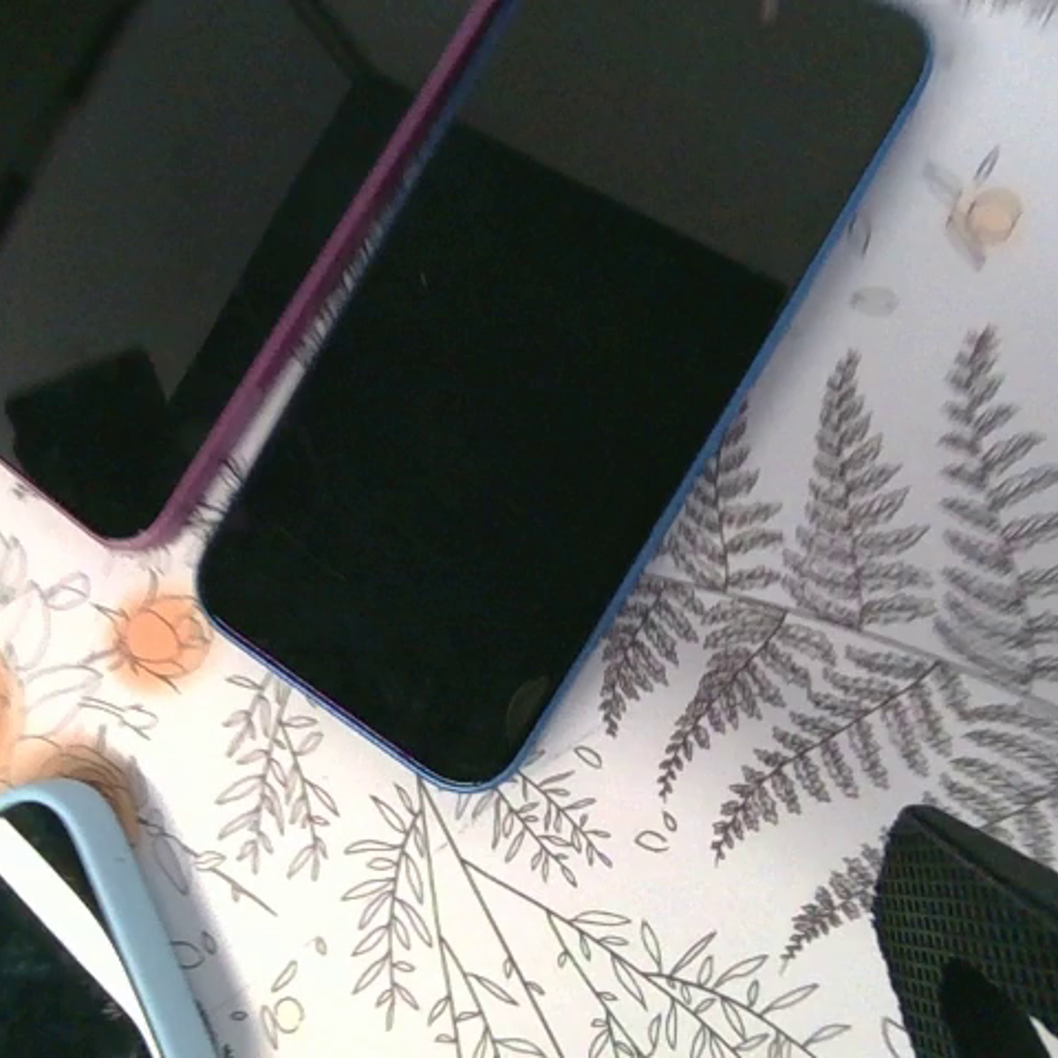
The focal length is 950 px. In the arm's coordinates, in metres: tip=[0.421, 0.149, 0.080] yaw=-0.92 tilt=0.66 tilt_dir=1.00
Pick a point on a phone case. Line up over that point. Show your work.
Phone case: pixel (69, 799)
Going straight down, the gripper lands at: (537, 804)
Offset right in the image ≈ -0.086 m
Offset up in the image ≈ -0.001 m
Image right, in the arm's axes = (cos(yaw), sin(yaw)) = (cos(-0.92), sin(-0.92)) = (0.606, -0.796)
Image up, in the arm's axes = (-sin(yaw), cos(yaw)) = (0.796, 0.606)
Move = offset right · image right + offset up · image up = -0.086 · (0.606, -0.796) + (-0.001) · (0.796, 0.606) = (-0.053, 0.068) m
New position = tip + move = (0.421, 0.149) + (-0.053, 0.068) = (0.368, 0.217) m
Length of the move = √((-0.053)² + 0.068²) = 0.086 m
Lined up before moving (within 0.02 m)? 0.086 ≥ 0.02, so no
